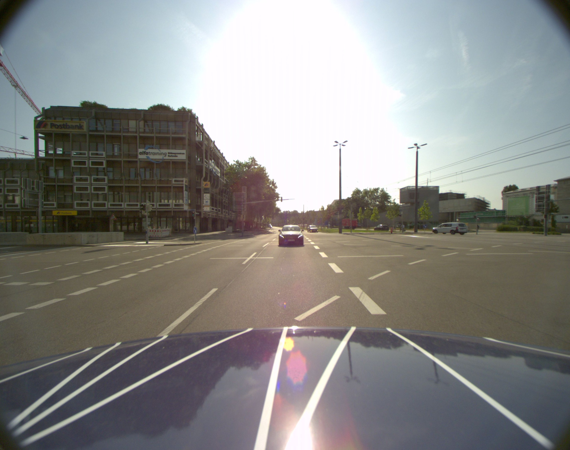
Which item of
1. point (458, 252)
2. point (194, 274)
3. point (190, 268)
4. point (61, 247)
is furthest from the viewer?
point (61, 247)

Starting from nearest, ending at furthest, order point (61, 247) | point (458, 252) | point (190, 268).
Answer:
1. point (190, 268)
2. point (458, 252)
3. point (61, 247)

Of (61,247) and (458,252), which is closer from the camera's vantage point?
(458,252)

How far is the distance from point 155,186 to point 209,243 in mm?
22178

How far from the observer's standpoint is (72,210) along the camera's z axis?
3274 cm

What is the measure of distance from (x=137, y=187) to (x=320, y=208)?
35645 mm

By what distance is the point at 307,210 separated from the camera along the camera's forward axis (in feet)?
221

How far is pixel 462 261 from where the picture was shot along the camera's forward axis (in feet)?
27.4

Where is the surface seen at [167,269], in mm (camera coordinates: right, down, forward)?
(-4592, 1631, 7767)

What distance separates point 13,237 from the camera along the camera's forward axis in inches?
669

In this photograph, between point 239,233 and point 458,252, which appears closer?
point 458,252

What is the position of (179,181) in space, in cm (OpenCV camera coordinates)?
(-1796, -776, 3371)

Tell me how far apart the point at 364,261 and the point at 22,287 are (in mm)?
11428

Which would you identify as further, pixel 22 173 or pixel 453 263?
pixel 22 173

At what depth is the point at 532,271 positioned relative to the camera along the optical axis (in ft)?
21.6

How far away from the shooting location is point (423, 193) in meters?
61.0

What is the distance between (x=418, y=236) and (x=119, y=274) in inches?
977

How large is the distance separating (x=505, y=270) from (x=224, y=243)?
54.1 feet

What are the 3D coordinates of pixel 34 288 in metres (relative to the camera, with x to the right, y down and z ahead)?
(-7.23, 1.75, 5.76)

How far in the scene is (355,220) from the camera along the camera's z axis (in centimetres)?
6278

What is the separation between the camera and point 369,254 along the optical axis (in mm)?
10269

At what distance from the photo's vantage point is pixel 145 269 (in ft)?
25.7

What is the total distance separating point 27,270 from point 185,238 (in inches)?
695
